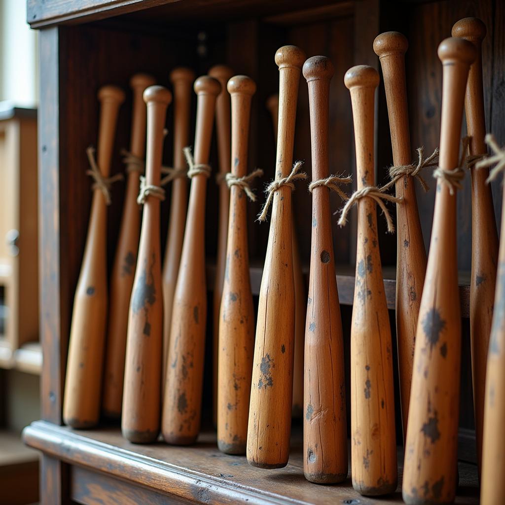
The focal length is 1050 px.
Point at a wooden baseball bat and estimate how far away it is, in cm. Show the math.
Pixel: (481, 226)
Edges: (474, 18), (477, 459)
Apparent span = √((477 - 474)² + (459 - 18)²) = 441 px
Physical span ≈ 71.9 cm
Depth = focal length × physical span / apparent span = 1050 × 71.9 / 441 = 171.2 cm
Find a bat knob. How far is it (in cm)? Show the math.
Pixel: (456, 51)
Edges: (438, 49), (476, 53)
Apparent span = √((476 - 438)² + (53 - 49)²) = 38 px
Physical span ≈ 5.8 cm
Depth = focal length × physical span / apparent span = 1050 × 5.8 / 38 = 160.3 cm
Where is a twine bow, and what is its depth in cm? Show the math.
Pixel: (279, 185)
Edges: (257, 218), (303, 162)
Apparent span = √((303 - 257)² + (218 - 162)²) = 72 px
Physical span ≈ 12.6 cm
Depth = focal length × physical span / apparent span = 1050 × 12.6 / 72 = 183.8 cm
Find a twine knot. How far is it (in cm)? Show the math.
Pixel: (374, 196)
Edges: (335, 212), (402, 200)
Apparent span = √((402 - 335)² + (212 - 200)²) = 68 px
Physical span ≈ 11.1 cm
Depth = focal length × physical span / apparent span = 1050 × 11.1 / 68 = 171.4 cm
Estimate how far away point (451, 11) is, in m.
2.008
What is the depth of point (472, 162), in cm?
172.2
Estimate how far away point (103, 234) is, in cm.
219.8
